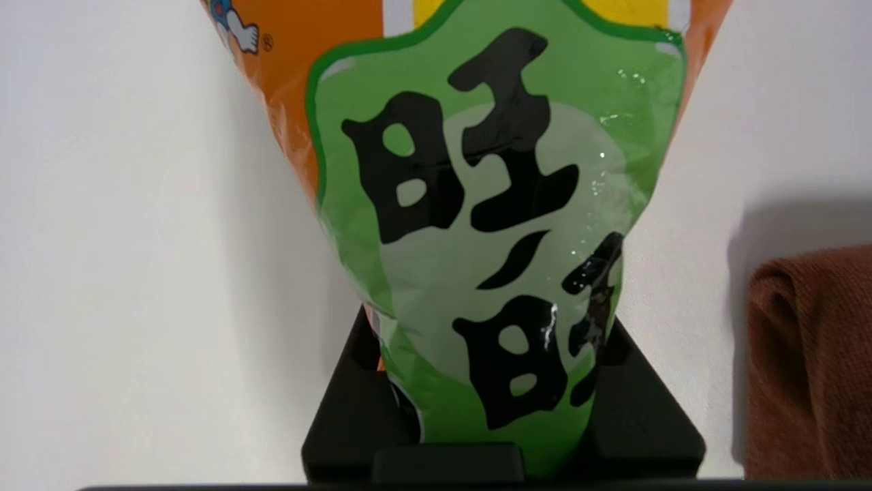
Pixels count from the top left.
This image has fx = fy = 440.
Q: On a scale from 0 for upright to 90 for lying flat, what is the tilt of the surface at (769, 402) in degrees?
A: 29
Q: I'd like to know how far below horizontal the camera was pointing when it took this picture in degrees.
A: 77
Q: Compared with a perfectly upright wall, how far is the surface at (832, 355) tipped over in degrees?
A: 30
